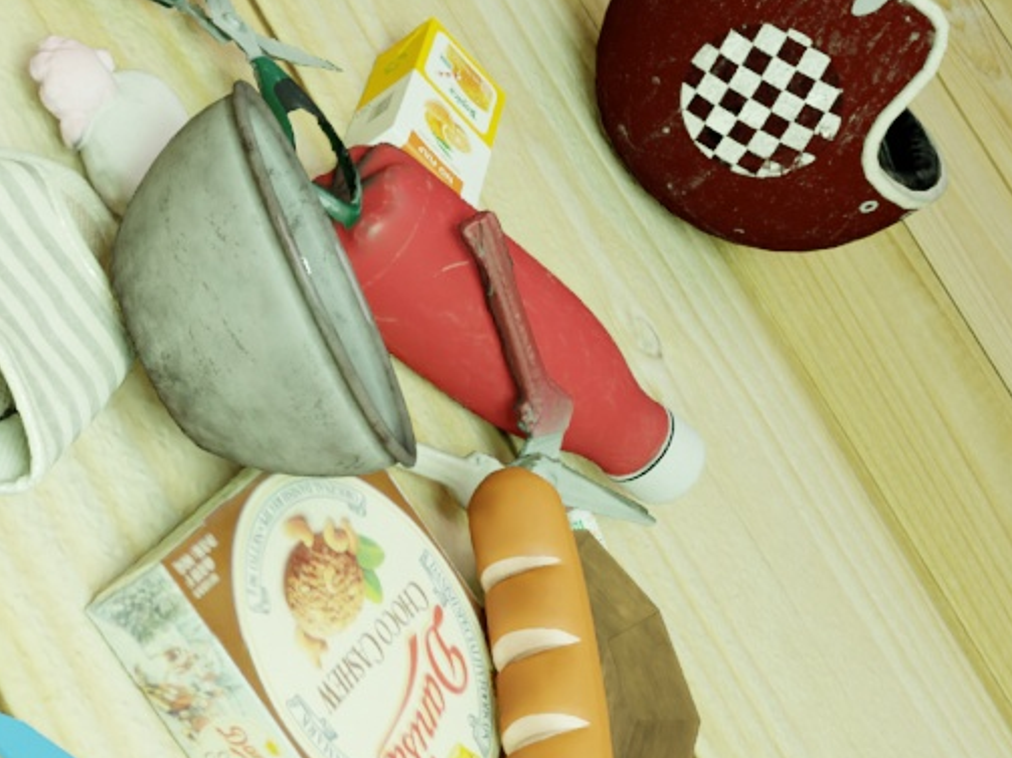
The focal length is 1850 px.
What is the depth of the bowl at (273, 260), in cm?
63.9
